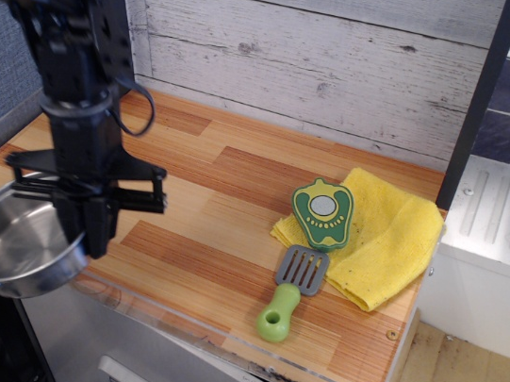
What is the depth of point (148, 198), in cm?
36.1
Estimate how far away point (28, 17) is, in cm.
30.2
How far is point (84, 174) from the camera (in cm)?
34.8
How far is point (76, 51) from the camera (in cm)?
30.1
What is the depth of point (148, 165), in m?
0.359
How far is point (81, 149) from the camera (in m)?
0.338
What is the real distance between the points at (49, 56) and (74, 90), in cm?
2.2
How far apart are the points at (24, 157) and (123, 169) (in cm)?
6.5
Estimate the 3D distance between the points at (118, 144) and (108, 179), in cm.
3.7
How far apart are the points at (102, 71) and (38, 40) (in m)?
0.039
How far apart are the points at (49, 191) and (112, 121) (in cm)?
6.2
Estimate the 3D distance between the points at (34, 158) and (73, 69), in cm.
7.8
